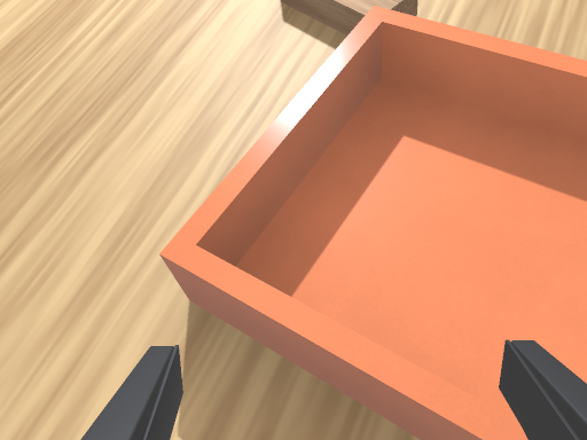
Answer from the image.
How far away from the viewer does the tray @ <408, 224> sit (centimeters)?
18.1cm
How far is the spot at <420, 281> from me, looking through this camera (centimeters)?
16.9cm
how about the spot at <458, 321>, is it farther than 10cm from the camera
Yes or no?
yes
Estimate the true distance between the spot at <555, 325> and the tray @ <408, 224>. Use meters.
0.054m
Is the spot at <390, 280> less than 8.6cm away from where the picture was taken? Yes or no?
no
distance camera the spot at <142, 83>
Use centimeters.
24.7cm
